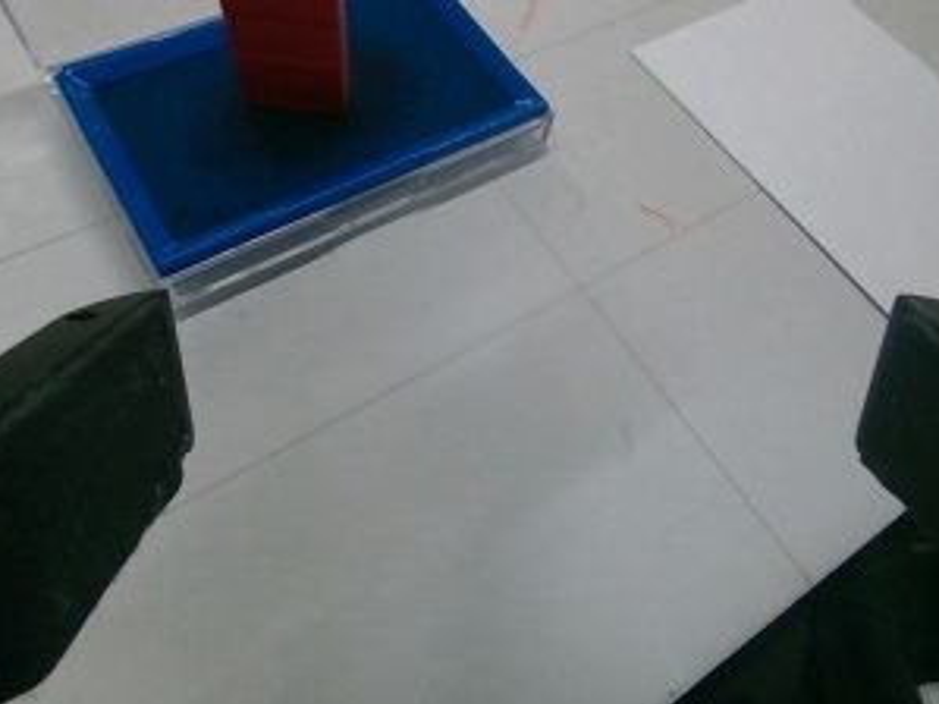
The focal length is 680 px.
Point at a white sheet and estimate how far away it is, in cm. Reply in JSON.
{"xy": [928, 205], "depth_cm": 24.3}
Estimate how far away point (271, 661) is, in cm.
15.9
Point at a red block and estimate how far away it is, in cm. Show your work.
Position in the image: (290, 33)
Edges: (237, 56), (347, 56)
Size in the image = 347 - 237 = 110 px
Physical size: about 3.2 cm
Depth = focal length * physical size / size in the image = 680 * 3.2 / 110 = 19.8 cm
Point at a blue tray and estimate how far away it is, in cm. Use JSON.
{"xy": [249, 183], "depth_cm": 19.9}
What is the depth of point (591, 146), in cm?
23.8
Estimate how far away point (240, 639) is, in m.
0.160
